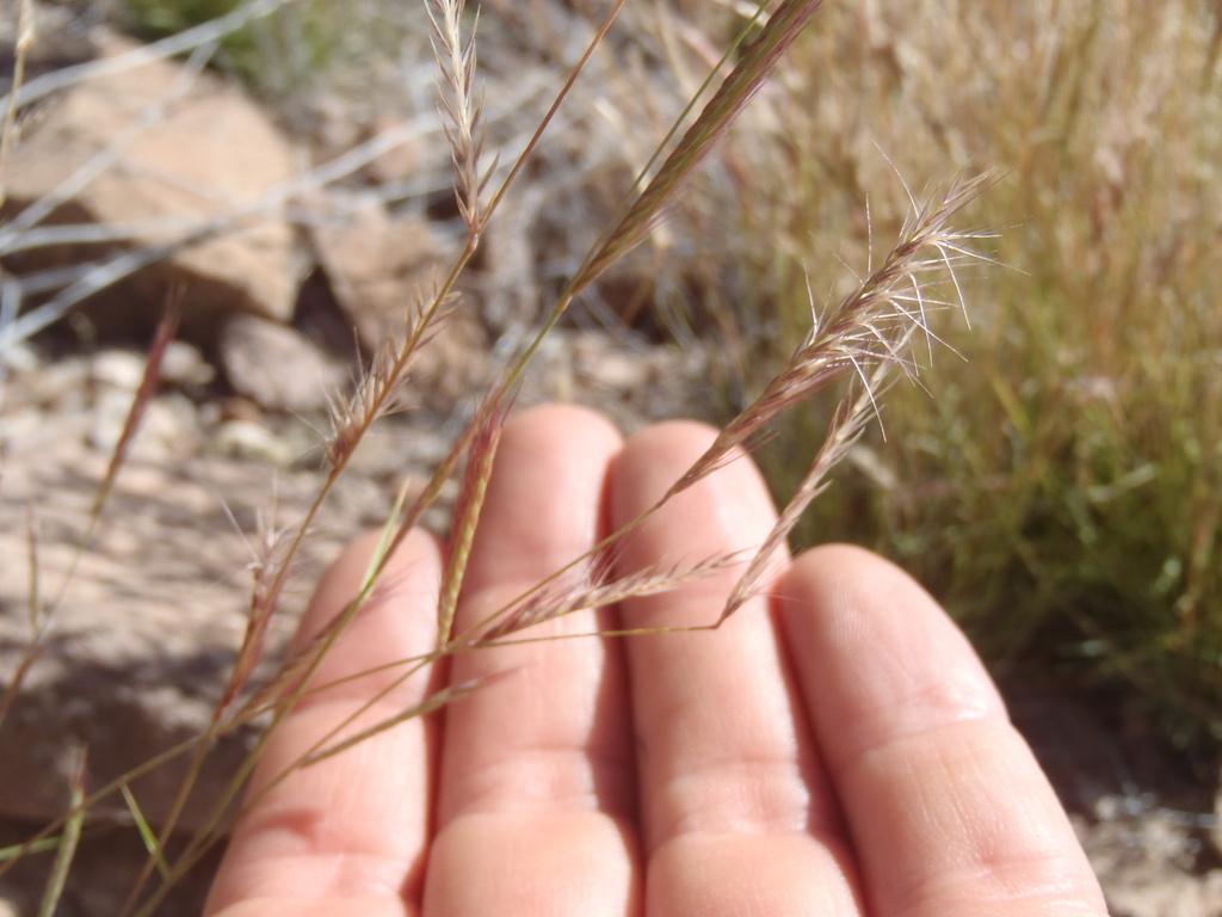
Operator: Report the depth value at the rock at pixel 395,289.
Robot: 0.540 m
